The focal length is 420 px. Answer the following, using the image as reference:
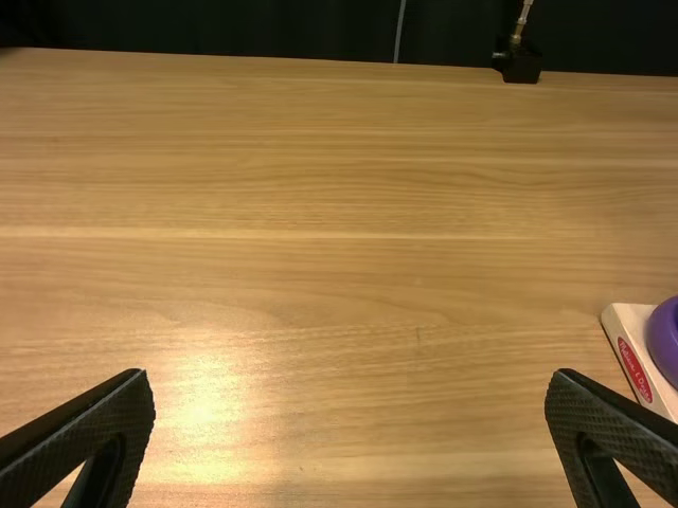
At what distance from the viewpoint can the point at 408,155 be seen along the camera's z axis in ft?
1.307

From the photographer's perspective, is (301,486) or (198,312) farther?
(198,312)

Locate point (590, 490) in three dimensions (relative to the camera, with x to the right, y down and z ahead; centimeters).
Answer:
(4.1, 4.0, 6.8)

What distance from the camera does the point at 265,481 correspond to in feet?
0.616

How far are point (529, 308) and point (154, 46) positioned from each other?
579 millimetres

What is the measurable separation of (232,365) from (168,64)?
453mm

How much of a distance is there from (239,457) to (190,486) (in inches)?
0.94

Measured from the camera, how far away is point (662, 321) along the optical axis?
223mm

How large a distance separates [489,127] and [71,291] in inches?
16.34

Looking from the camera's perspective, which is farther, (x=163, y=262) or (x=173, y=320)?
(x=163, y=262)

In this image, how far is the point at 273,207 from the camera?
1.080 ft

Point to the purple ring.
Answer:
[662,341]

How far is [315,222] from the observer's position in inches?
12.57

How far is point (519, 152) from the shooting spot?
414mm

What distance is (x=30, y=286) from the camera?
10.20 inches

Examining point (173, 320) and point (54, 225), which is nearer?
point (173, 320)

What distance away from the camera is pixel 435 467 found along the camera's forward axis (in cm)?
19.6

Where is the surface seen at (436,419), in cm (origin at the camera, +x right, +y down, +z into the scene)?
(4.9, 8.7, 21.3)
